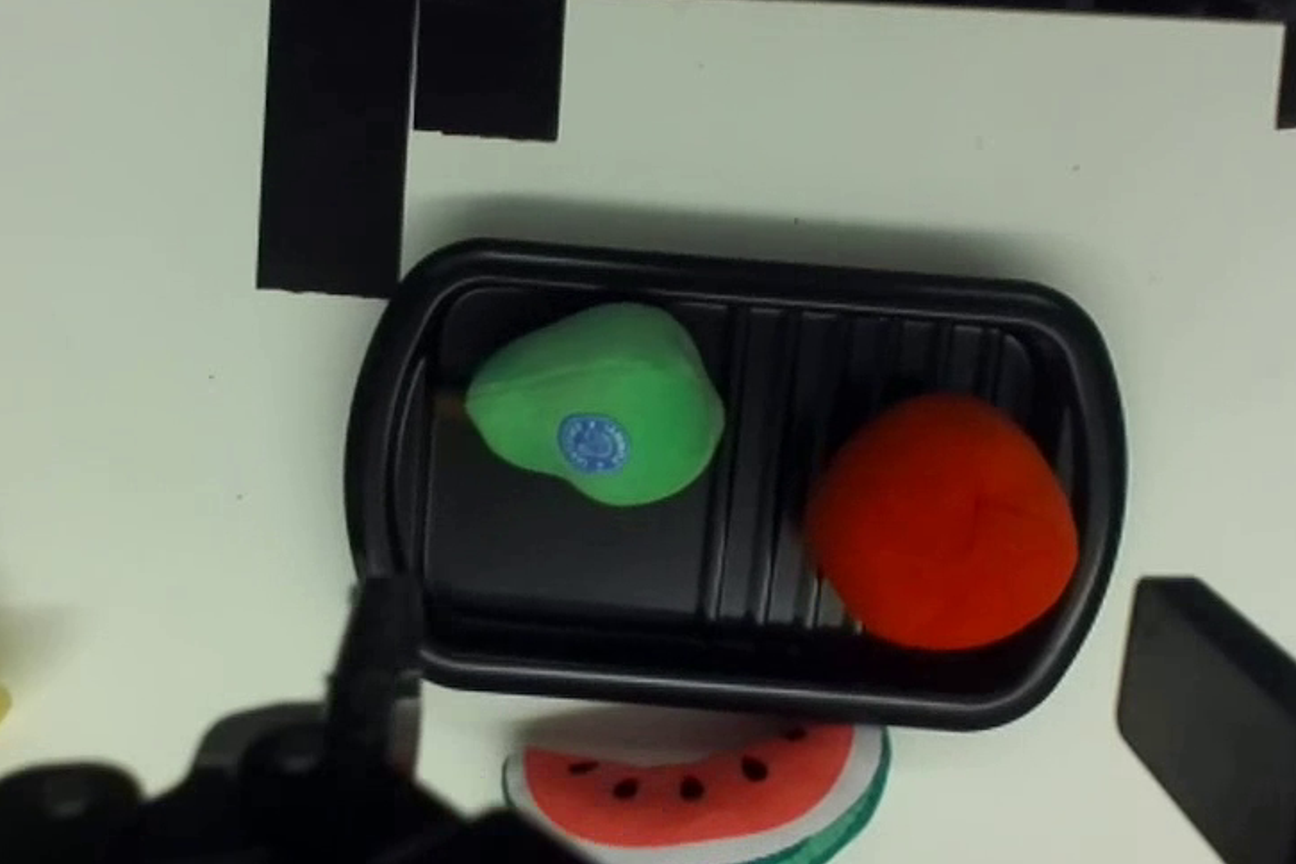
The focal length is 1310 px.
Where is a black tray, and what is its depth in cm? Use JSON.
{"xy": [656, 604], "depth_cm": 46.8}
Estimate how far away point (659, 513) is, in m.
0.462
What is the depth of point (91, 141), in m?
0.455
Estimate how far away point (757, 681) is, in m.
0.446
